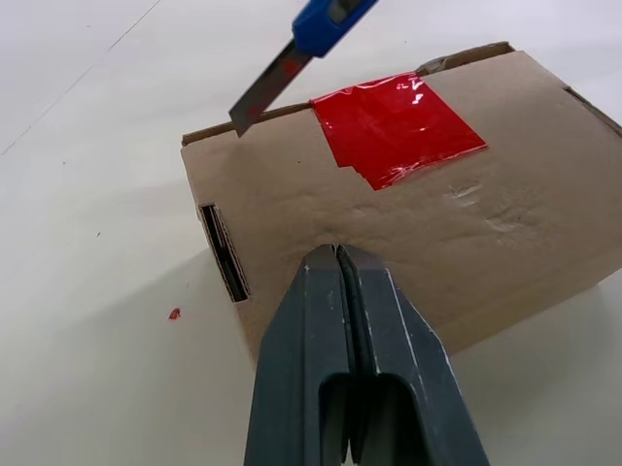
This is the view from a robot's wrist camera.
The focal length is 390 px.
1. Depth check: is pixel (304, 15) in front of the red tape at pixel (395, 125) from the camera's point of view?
Yes
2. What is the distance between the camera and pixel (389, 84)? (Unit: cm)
14
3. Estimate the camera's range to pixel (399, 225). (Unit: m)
0.11
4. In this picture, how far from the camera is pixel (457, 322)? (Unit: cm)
10
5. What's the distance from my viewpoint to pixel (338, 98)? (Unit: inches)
5
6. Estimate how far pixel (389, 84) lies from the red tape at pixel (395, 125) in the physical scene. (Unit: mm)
22
